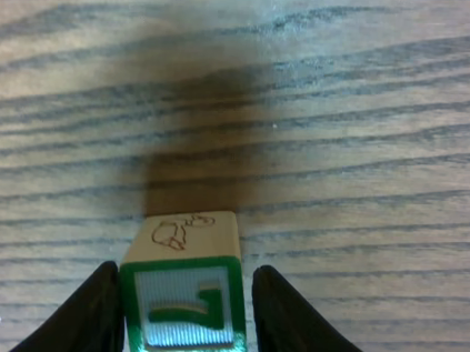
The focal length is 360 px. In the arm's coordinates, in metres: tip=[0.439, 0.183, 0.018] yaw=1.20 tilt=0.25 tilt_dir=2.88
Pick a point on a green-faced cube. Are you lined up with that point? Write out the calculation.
Green-faced cube: pixel (181, 269)
Spot straight below the gripper: (196, 282)
Gap right in the picture ≈ -0.004 m
Gap up in the picture ≈ 0.009 m
Picture right, in the arm's axes = (cos(yaw), sin(yaw)) = (cos(1.20), sin(1.20)) = (0.362, 0.932)
Picture up, in the arm's axes = (-sin(yaw), cos(yaw)) = (-0.932, 0.362)
Move = gap right × picture right + gap up × picture up = -0.004 × (0.362, 0.932) + 0.009 × (-0.932, 0.362) = (-0.010, 0.000) m
Goal = tip + move = (0.439, 0.183) + (-0.010, 0.000) = (0.429, 0.183) m
Distance to move = √((-0.010)² + 0.000²) = 0.010 m
Lined up (within 0.02 m)? 0.010 < 0.02, so yes
